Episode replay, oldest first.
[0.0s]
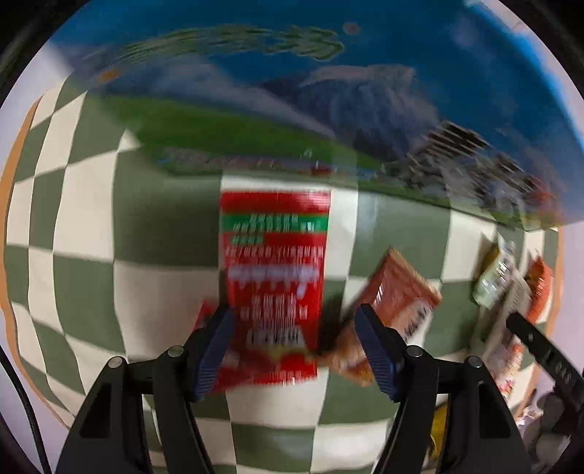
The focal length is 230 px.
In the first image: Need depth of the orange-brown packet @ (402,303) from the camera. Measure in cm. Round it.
Approximately 13 cm

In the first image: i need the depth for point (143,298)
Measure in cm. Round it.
Approximately 11 cm

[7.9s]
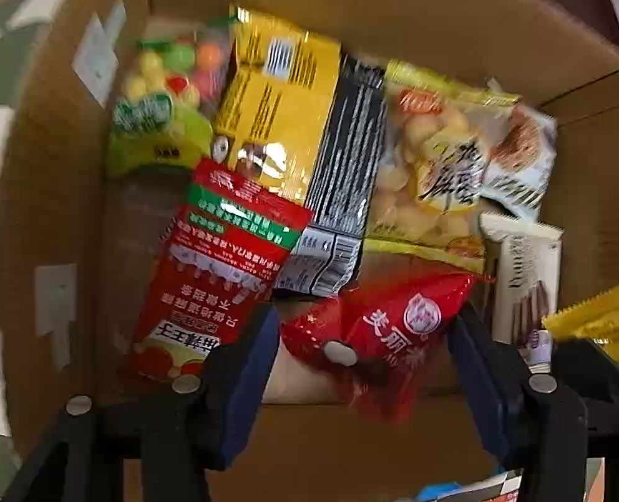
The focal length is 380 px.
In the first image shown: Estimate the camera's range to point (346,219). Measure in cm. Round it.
Approximately 12 cm

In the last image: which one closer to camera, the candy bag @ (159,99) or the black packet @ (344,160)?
The candy bag

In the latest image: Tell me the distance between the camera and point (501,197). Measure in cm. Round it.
Approximately 22 cm

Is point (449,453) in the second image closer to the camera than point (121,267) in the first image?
Nope

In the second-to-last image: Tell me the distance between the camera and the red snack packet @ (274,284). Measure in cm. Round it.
Approximately 12 cm

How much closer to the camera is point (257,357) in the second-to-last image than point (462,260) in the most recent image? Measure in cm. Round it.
10 cm

